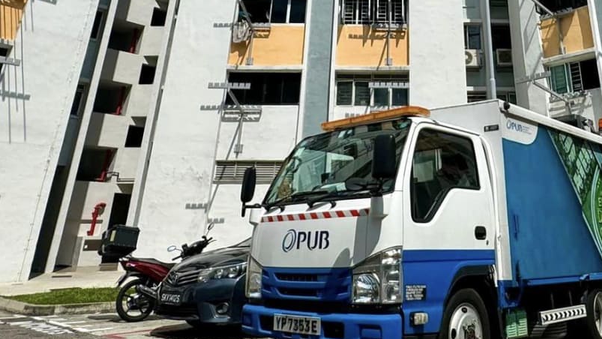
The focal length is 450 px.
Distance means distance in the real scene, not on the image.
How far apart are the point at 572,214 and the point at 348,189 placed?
3.35m

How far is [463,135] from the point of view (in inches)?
194

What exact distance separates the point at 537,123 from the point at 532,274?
1.81 metres

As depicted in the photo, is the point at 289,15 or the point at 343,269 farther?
the point at 289,15

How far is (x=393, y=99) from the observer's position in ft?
58.7

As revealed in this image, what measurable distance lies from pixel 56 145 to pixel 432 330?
1526cm

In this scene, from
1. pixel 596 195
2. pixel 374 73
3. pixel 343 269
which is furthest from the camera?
pixel 374 73

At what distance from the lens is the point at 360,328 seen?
12.1ft

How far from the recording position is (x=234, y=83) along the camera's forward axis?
17.1 meters

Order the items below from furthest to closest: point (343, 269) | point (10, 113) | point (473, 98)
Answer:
point (473, 98) > point (10, 113) > point (343, 269)

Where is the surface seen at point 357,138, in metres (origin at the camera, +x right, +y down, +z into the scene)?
(0.59, -0.33, 4.90)

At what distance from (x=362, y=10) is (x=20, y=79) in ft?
43.1

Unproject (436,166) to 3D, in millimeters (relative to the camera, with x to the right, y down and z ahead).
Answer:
(1328, -28, 4596)

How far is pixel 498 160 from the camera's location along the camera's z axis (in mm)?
5001

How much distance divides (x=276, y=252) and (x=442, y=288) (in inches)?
61.1

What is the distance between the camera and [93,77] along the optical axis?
19.5m

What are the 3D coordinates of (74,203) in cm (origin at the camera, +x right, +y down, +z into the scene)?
(-1047, 157, 2027)

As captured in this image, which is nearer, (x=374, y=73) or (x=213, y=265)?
(x=213, y=265)

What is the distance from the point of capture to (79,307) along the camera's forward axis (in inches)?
372

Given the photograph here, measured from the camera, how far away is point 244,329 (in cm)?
442

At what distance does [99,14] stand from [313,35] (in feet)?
33.1

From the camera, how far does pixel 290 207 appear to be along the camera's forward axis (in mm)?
4558

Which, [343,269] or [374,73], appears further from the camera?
[374,73]
